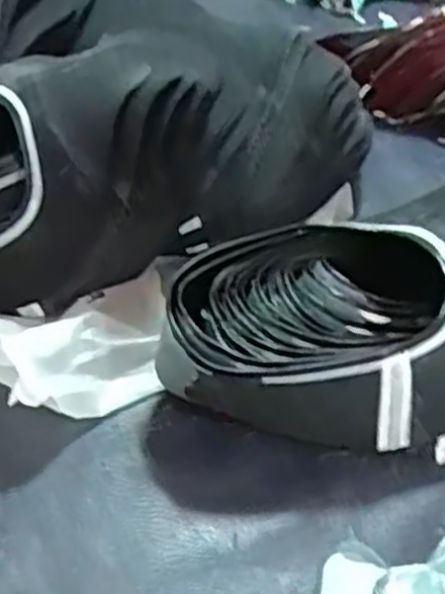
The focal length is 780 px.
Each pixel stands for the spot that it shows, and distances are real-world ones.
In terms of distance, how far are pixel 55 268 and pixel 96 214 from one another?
4.4cm

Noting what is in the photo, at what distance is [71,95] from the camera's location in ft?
1.594

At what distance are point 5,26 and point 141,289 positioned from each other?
0.901ft

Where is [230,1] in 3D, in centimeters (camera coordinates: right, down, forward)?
(0.6, -34.1, 96.1)

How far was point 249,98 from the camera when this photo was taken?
0.540 metres

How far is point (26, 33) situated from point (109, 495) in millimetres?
423

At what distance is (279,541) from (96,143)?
0.253m

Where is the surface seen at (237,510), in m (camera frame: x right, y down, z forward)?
(0.009, 0.121, 0.436)

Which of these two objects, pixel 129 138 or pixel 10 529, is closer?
pixel 10 529

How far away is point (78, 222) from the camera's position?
47.5 cm

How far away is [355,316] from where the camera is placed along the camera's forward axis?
0.453 m

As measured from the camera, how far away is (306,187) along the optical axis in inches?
22.78

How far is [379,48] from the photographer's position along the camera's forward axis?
0.754m

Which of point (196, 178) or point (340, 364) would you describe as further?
point (196, 178)

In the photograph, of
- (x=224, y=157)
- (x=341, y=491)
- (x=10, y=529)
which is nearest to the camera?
(x=10, y=529)

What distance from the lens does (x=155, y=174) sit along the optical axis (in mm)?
472

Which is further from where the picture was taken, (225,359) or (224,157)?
(224,157)

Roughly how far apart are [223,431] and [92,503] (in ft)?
0.306

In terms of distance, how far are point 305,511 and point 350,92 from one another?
0.987ft

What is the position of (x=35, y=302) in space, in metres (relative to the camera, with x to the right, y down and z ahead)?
(-0.122, 0.003, 0.505)

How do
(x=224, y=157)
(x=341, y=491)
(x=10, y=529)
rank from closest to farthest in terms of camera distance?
(x=10, y=529)
(x=341, y=491)
(x=224, y=157)

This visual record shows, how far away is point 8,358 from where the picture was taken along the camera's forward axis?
426 millimetres

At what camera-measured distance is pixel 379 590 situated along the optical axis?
0.393 metres
